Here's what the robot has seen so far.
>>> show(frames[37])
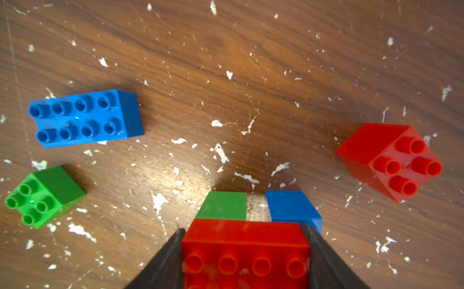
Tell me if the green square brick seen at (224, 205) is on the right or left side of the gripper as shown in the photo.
left
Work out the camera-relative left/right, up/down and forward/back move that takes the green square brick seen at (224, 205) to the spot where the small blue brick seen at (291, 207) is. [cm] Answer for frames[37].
right: 4.6, down: 0.1, forward: 0.1
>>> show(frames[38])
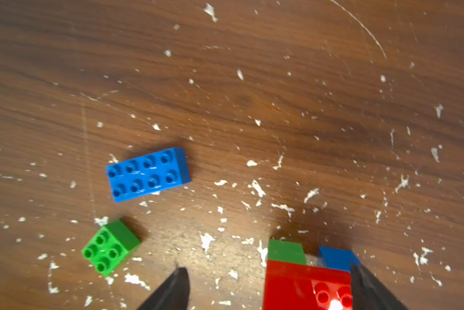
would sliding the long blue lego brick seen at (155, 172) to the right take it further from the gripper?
No
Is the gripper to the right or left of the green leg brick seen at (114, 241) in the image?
right
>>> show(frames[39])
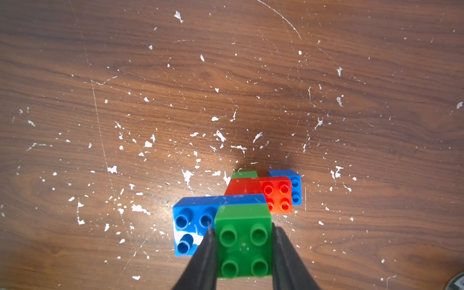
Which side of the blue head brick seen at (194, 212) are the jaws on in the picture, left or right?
right
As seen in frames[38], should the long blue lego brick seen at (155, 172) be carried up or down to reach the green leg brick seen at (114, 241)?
down
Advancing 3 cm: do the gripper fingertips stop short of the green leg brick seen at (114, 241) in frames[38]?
Yes
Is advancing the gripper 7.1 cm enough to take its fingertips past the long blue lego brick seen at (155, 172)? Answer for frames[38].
No
